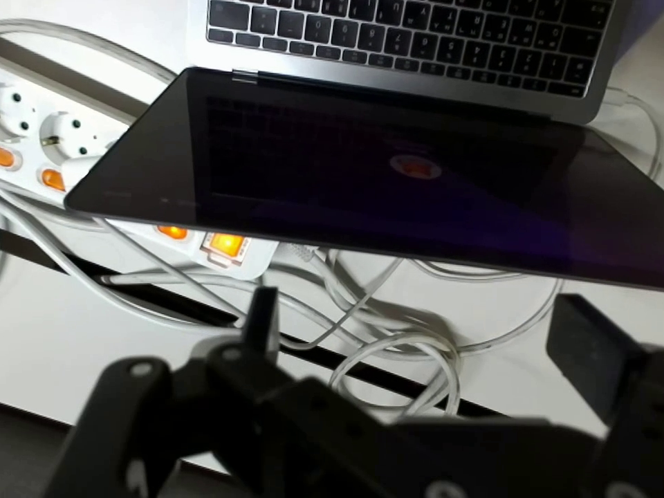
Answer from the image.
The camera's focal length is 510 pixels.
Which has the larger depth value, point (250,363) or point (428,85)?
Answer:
point (428,85)
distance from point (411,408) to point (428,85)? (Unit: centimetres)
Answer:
29
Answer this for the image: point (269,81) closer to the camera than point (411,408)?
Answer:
yes
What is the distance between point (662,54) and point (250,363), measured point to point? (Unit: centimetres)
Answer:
41
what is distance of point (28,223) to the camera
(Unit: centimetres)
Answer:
40
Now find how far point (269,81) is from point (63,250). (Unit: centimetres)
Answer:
22
